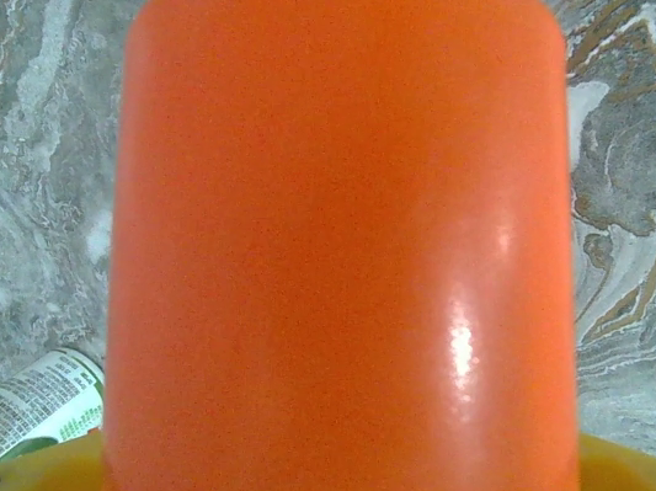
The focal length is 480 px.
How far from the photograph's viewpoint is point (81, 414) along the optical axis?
0.778ft

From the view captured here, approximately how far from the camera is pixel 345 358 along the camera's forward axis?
0.146 ft

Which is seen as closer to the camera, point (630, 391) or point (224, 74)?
point (224, 74)

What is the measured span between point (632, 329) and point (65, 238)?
22.1cm

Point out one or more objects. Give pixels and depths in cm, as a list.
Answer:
- orange bottle (337, 252): 4.5 cm

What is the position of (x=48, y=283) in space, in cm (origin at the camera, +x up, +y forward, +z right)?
(-1.9, 24.1, -14.0)

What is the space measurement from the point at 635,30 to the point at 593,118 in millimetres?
19

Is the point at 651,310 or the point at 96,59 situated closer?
the point at 651,310

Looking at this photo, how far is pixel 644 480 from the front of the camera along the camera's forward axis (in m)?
0.062

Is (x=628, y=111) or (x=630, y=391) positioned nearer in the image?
(x=628, y=111)

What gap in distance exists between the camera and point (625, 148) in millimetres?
110

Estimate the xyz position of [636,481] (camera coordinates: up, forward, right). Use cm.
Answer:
(-3.1, 6.2, 4.1)

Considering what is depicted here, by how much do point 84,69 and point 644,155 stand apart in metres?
0.175

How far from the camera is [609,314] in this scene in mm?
127

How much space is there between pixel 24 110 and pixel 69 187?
0.034 metres

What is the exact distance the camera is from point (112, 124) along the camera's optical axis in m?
0.177

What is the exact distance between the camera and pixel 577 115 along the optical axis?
111mm

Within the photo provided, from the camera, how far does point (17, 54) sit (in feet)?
0.599
